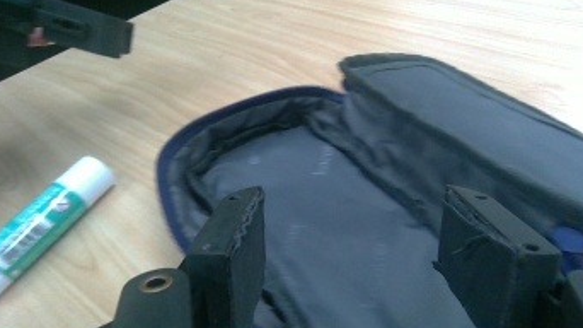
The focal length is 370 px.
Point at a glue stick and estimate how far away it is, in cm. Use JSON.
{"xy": [9, 251], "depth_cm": 20.4}
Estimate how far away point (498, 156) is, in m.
0.18
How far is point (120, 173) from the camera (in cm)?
26.7
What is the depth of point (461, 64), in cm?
32.0
